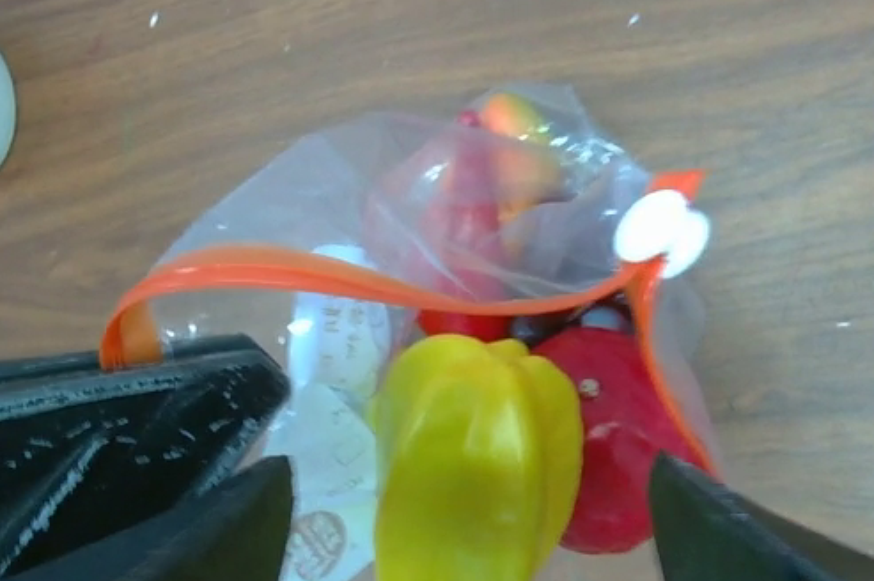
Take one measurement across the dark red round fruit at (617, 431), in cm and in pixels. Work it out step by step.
Actual span ≈ 6.9 cm
Edge pixels: (603, 329), (633, 547)
Span in pixels = √((633 − 603)² + (547 − 329)²) = 220 px
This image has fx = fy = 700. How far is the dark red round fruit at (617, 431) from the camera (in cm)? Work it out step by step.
Distance from the camera = focal length × actual span / span in pixels = 700 × 6.9 / 220 = 22.0 cm
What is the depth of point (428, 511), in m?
0.16
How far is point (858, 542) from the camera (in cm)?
31.6
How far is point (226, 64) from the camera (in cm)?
37.9
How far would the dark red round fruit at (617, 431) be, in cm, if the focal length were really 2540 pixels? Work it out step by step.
Distance from the camera = focal length × actual span / span in pixels = 2540 × 6.9 / 220 = 79.7 cm
